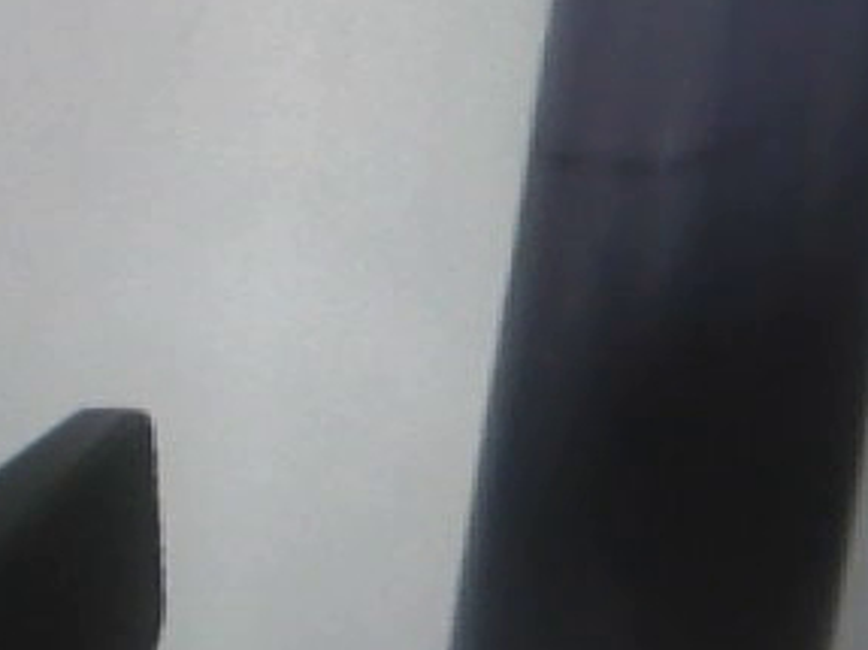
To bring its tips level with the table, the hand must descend 98 millimeters.
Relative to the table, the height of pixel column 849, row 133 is 101 millimeters.
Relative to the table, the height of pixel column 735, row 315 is 105 millimeters.
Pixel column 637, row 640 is 108 millimeters above the table.
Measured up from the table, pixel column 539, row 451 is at 104 millimeters.
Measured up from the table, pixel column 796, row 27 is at 102 millimeters.
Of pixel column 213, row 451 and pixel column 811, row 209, pixel column 213, row 451 is lower.
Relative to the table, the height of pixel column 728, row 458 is 106 millimeters.
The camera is 209 millimeters above the table.
